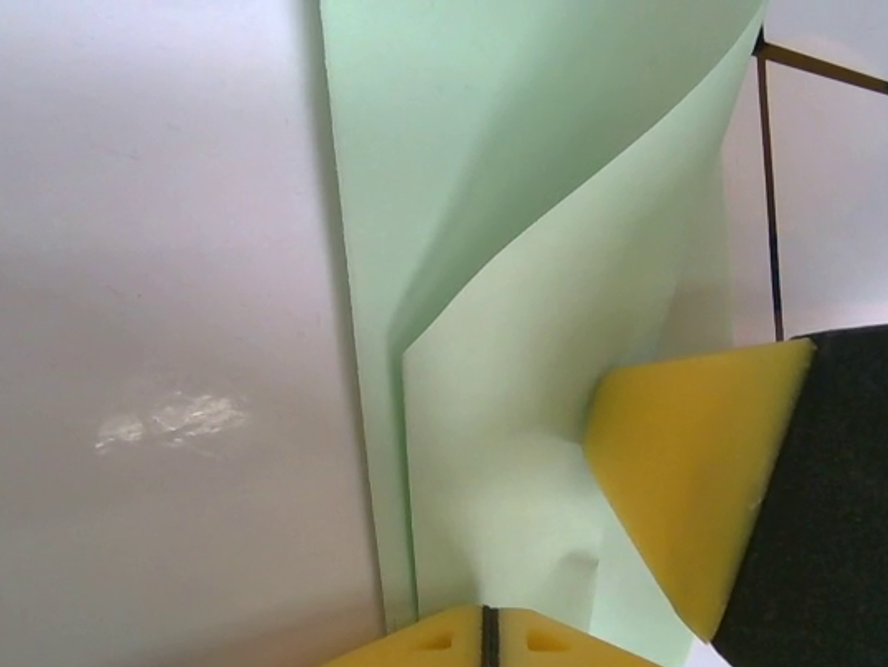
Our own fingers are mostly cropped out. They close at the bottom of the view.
- Along the approach vector, what's the offset from the TCP to the paper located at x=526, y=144?
- 0.041 m
- What left/right and up/down correction puts the paper dead ahead of the jaws?
- Right: 0.005 m and up: 0.063 m
